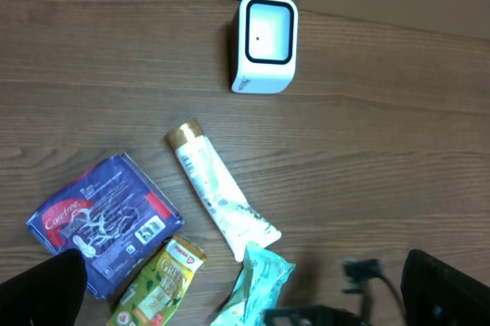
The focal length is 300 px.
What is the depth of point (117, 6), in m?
0.445
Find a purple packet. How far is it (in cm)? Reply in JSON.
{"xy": [110, 216], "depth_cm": 34.9}
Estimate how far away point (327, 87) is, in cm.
53.2
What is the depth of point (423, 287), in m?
0.082
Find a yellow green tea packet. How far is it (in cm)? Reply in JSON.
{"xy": [151, 298], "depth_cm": 36.2}
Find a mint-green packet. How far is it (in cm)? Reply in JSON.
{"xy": [267, 269], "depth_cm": 42.0}
